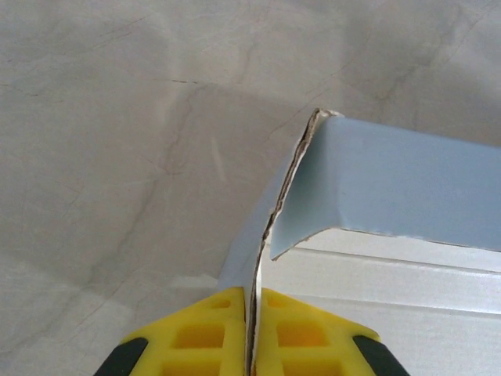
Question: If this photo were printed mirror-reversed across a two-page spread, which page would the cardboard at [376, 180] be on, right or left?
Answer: Left

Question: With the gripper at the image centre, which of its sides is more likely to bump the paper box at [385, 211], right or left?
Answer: Right

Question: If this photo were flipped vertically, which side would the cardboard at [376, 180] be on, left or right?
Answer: Right

